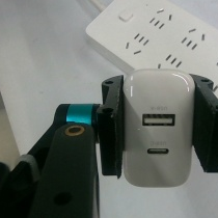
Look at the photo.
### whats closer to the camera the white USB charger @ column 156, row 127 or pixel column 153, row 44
The white USB charger @ column 156, row 127 is the nearer one.

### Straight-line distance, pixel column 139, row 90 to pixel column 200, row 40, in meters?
My estimate is 0.161 m.

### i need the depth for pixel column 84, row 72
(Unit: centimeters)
It's roughly 26.9 cm from the lens.

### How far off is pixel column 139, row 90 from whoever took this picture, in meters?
It's 0.090 m away.

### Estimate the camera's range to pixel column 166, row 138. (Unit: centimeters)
8.8 cm, roughly.

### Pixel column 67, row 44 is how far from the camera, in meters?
Somewhere near 0.288 m.

